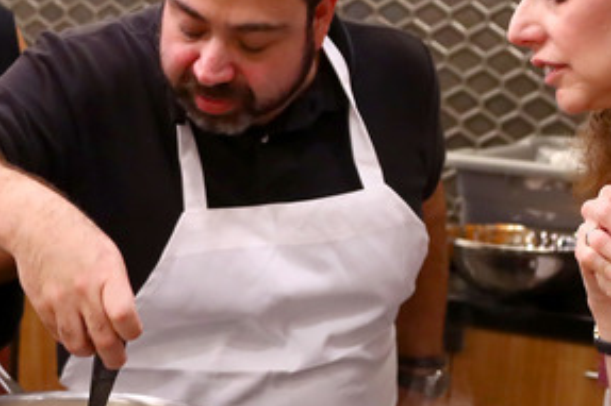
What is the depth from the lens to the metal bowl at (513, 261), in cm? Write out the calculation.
Edge pixels: (452, 261), (574, 261)
True size across the view ≈ 26.8 cm
Size in pixels = 574 − 452 = 122 px
Focal length ≈ 1460 px
Depth = focal length × true size / size in pixels = 1460 × 26.8 / 122 = 320.7 cm
